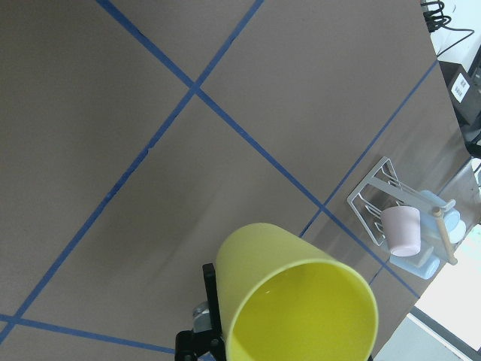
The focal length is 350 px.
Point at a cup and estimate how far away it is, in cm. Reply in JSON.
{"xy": [400, 219], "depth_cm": 68.7}
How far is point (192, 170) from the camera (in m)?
0.524
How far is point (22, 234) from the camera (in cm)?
42.9
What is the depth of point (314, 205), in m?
0.717
